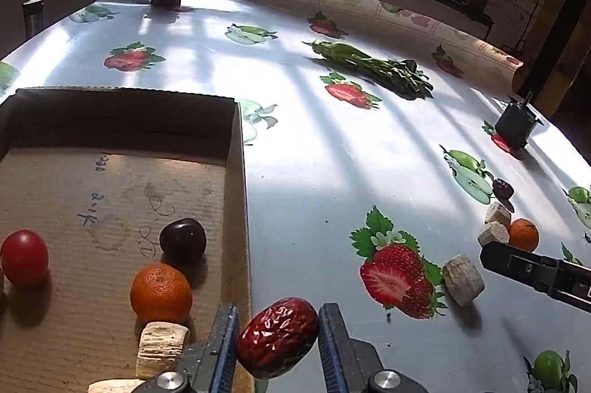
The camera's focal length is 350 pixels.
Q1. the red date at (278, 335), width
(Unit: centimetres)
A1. The red date at (278, 335): about 2.1cm.

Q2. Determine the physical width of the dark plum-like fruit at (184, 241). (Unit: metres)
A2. It measures about 0.026m.

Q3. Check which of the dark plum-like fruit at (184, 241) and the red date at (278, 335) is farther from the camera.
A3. I'd go with the dark plum-like fruit.

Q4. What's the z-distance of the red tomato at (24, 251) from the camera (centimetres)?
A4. Roughly 14.6cm from the viewpoint.

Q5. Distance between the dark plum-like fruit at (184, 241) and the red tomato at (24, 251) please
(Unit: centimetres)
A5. They're about 9.0cm apart.

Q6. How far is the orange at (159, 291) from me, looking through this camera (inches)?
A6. Looks like 6.0in.

